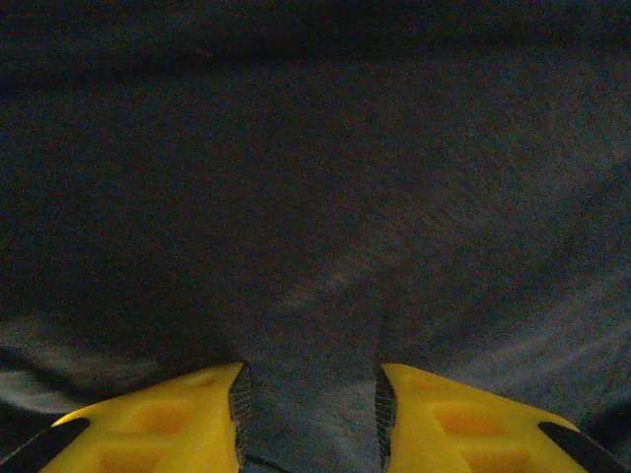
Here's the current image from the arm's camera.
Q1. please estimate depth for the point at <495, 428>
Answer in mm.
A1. roughly 65 millimetres

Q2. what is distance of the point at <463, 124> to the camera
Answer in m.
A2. roughly 0.082 metres

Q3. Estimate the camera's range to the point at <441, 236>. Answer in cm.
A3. roughly 9.5 centimetres

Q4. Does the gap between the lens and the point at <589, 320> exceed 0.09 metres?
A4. yes

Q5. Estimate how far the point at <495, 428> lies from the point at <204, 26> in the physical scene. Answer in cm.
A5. roughly 8.2 centimetres

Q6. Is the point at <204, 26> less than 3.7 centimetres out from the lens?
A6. no

